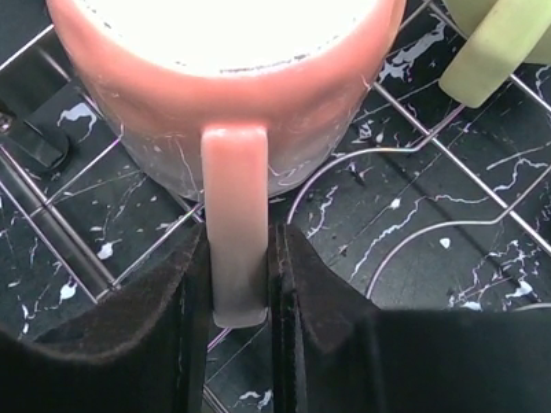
1. i need the depth for point (547, 356)
33 mm
2. How far from the camera would you say point (474, 276) is?
231 mm
3. Point (359, 56): less than 200 mm from camera?
Yes
4. How far is it from point (474, 276) over to point (359, 56)?
148 mm
5. Point (474, 76) closer than point (164, 239)?
Yes
6. What depth does the camera see point (268, 349) at?
225 mm
7. How much is the distance from point (268, 349) to point (164, 239)?
64 mm
8. Report the depth value at point (375, 201).
238 mm
